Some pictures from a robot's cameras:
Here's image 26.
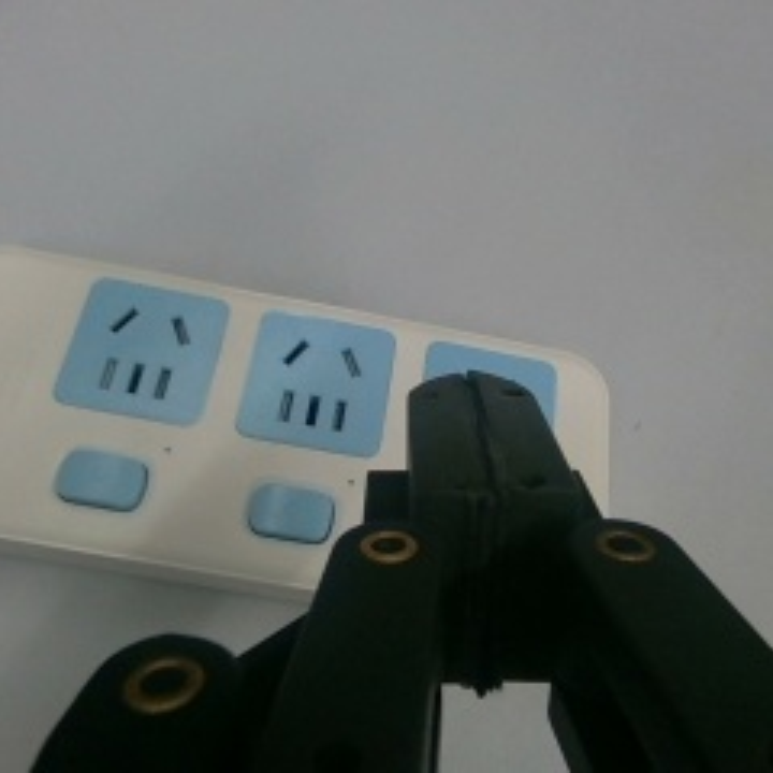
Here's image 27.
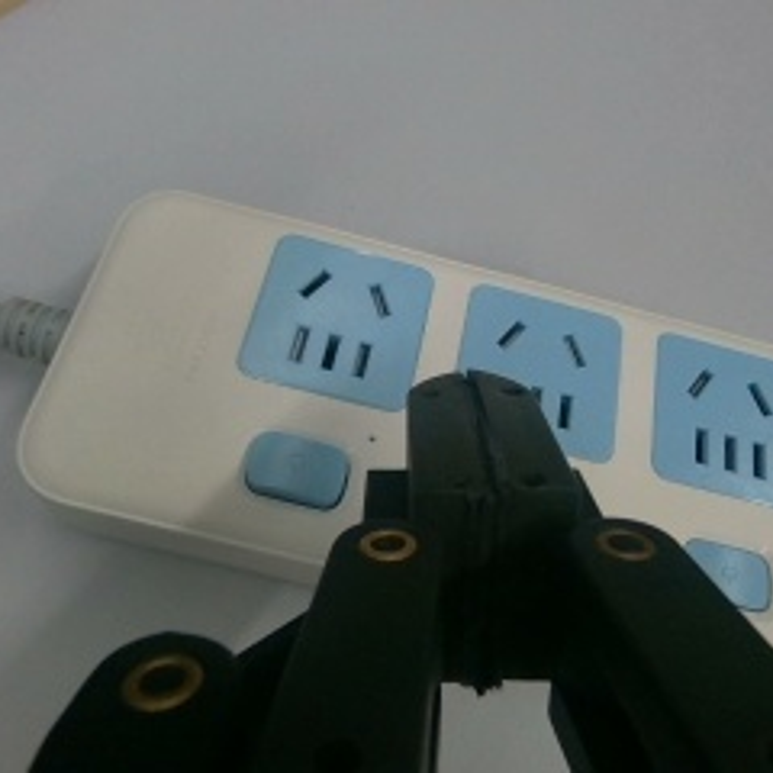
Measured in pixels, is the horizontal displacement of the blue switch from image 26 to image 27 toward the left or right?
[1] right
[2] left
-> [1]
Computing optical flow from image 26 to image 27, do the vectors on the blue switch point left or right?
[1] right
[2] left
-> [1]
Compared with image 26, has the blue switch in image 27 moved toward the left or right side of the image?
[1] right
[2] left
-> [1]
